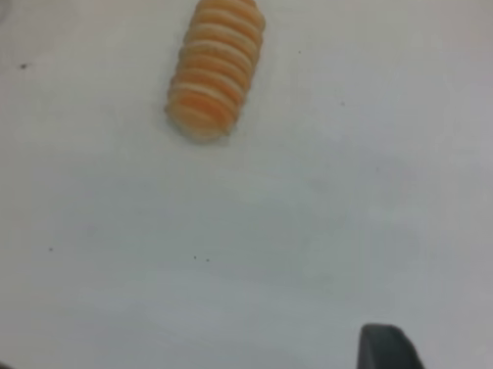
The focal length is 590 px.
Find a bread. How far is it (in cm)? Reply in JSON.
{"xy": [213, 63], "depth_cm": 48.1}
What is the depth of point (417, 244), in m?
0.472
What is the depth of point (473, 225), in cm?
48.3
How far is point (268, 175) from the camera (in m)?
0.488
